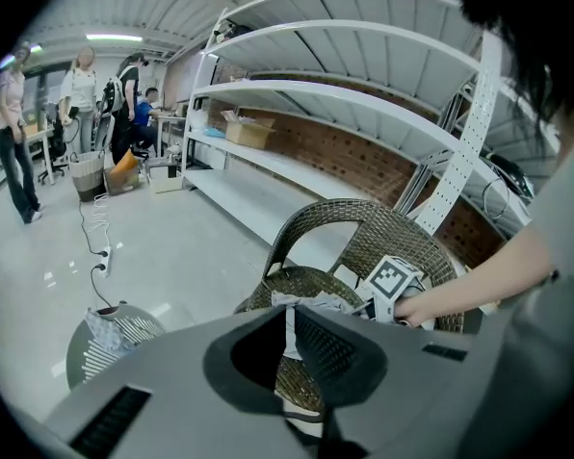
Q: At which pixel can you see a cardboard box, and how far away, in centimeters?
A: [248, 130], 91.3 centimeters
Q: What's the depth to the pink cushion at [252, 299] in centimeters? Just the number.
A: Can't see any pink cushion.
